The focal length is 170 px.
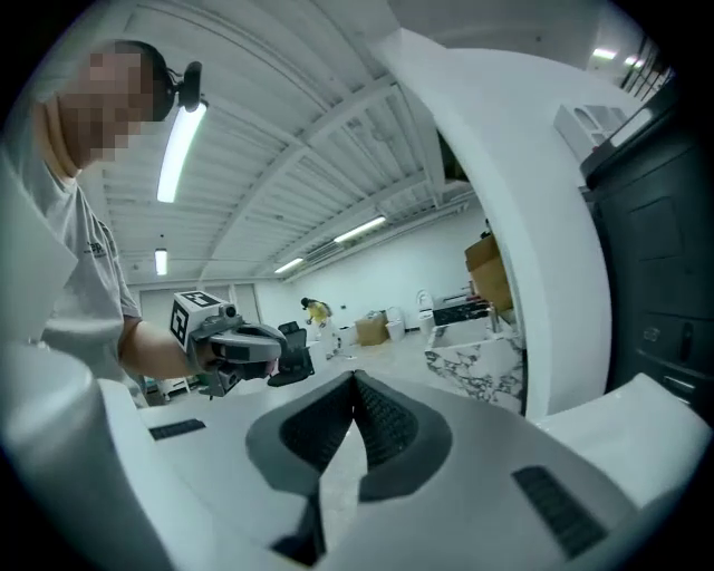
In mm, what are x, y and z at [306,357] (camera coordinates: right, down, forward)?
(-695, 963, 2204)

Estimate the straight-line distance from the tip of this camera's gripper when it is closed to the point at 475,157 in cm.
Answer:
73.6

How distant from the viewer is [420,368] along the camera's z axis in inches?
83.18

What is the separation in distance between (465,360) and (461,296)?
145.5cm

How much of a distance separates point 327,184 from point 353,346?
3.595 m

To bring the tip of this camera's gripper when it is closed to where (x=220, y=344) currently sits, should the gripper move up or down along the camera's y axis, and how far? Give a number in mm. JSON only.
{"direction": "down", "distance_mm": 22}

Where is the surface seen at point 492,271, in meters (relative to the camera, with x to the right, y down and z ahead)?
(1.192, -0.146, 1.241)

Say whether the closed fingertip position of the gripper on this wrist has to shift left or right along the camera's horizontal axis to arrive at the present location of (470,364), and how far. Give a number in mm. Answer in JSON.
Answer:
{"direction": "right", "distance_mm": 536}

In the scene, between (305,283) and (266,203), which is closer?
(266,203)

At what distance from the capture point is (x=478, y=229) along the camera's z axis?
3150mm

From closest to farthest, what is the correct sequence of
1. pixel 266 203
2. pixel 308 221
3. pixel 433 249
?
pixel 266 203 < pixel 308 221 < pixel 433 249

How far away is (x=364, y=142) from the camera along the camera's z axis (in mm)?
1624

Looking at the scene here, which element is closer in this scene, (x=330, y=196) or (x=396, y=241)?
(x=330, y=196)

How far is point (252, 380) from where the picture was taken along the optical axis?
187.7cm

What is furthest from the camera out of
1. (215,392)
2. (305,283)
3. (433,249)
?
(305,283)

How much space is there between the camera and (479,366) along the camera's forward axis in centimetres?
63.7

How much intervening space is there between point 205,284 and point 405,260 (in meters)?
5.317

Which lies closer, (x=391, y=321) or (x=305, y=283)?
(x=391, y=321)

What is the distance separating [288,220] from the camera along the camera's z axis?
2912 millimetres

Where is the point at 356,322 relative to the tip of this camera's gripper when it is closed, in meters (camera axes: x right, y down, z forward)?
(0.012, 0.792, 3.952)

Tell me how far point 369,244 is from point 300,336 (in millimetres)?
2946

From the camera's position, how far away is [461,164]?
3.875 feet

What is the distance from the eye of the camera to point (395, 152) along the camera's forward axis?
6.110 ft

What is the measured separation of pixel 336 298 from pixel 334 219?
2.500m

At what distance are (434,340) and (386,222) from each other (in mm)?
3628

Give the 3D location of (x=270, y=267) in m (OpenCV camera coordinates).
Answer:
(-2.357, -0.583, 4.342)

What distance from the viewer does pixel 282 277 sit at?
5.426 metres
